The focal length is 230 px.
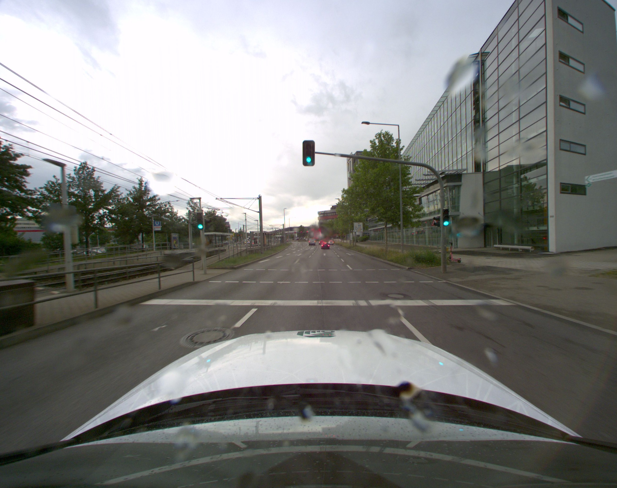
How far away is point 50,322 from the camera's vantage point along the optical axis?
14.6 ft

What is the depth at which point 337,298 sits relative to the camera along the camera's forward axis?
6348 mm

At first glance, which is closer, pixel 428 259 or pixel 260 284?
pixel 260 284

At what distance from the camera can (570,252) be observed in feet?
55.3

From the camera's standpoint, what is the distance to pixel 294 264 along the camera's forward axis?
16.4 m

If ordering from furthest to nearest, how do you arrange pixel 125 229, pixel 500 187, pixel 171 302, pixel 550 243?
pixel 125 229
pixel 500 187
pixel 550 243
pixel 171 302

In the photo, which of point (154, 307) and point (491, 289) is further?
point (491, 289)

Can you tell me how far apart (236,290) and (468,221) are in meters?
29.4

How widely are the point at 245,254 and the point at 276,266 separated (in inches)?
370

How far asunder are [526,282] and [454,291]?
278 cm

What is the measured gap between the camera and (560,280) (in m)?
7.47

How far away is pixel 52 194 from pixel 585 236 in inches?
2211

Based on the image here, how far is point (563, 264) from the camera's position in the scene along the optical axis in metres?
10.9

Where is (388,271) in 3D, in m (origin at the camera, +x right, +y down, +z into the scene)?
(4.04, 1.50, 12.33)

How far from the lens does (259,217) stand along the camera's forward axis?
28855 millimetres

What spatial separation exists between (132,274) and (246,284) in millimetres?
9500

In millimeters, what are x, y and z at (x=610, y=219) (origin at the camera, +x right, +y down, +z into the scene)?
(28113, -2172, 21788)

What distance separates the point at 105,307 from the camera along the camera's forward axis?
518 cm

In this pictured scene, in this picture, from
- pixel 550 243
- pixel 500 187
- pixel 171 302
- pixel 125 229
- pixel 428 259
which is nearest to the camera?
pixel 171 302

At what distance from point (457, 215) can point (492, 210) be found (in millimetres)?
3528

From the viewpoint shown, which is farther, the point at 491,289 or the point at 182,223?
the point at 182,223

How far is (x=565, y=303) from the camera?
5429 millimetres

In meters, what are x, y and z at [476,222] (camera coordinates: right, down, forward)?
(17.78, -2.17, 25.14)
